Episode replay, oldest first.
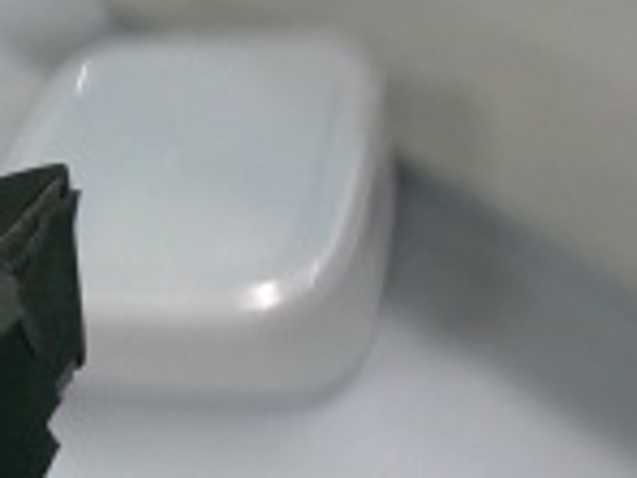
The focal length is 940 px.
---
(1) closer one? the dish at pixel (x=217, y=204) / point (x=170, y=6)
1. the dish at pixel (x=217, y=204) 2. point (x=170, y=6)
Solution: 1.
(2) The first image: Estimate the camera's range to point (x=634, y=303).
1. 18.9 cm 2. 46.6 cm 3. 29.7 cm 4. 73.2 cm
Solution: 3.
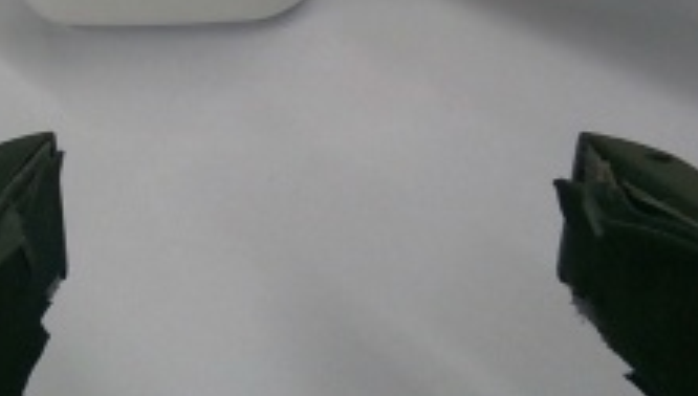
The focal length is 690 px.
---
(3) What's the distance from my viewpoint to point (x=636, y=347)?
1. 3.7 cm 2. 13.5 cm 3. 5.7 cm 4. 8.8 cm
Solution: 4.
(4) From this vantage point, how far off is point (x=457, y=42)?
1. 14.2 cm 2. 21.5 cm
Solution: 2.
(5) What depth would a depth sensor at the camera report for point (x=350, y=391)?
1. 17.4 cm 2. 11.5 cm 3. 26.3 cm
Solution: 1.
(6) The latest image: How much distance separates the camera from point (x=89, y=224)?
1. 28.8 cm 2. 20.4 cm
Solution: 2.
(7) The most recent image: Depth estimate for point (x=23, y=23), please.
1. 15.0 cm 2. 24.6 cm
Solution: 2.
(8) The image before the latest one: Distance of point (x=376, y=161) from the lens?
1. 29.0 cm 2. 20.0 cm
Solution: 1.
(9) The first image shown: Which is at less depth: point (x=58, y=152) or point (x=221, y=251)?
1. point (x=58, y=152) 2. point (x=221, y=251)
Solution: 2.
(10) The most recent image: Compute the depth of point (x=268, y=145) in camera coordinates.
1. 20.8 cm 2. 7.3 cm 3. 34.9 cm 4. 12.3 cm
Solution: 1.
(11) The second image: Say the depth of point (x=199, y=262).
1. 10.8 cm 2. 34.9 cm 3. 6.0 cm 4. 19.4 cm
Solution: 4.
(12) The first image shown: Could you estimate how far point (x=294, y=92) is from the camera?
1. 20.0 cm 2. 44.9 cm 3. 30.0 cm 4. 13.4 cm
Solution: 3.
